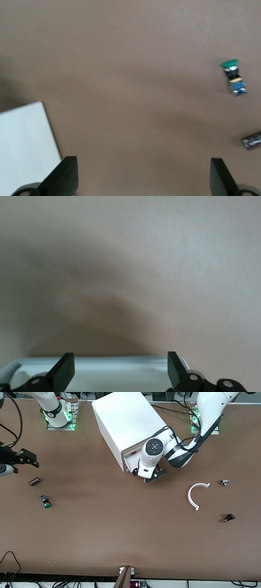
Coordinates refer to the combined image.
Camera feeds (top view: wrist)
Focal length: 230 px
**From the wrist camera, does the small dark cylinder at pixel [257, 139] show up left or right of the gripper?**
right

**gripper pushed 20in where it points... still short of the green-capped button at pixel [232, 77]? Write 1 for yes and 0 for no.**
0

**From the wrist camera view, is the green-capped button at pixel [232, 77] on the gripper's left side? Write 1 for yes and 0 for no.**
0

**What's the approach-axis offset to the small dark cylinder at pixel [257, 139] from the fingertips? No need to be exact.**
34cm

